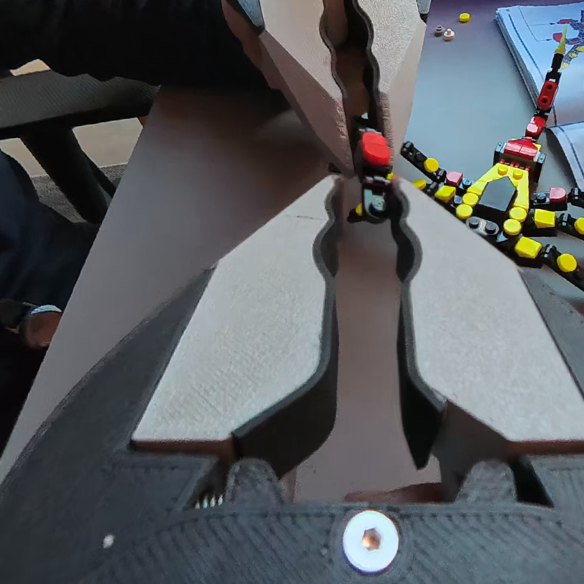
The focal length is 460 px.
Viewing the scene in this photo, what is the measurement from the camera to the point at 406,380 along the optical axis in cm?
7.5

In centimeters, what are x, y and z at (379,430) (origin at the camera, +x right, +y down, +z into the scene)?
(3.8, 5.6, 19.6)

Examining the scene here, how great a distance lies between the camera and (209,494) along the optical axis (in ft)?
0.221

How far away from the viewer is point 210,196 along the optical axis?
297 mm

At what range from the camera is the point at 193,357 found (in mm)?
82

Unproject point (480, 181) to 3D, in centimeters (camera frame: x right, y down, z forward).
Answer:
(9.7, -5.6, 21.7)

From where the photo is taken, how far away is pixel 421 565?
5.1 cm

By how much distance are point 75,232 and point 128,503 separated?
412mm

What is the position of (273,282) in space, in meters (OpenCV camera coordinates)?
(-0.003, -0.002, 0.094)

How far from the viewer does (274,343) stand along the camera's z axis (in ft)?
0.269

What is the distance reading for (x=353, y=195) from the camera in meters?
0.263

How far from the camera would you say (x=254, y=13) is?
0.164 m

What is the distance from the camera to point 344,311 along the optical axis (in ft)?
0.746
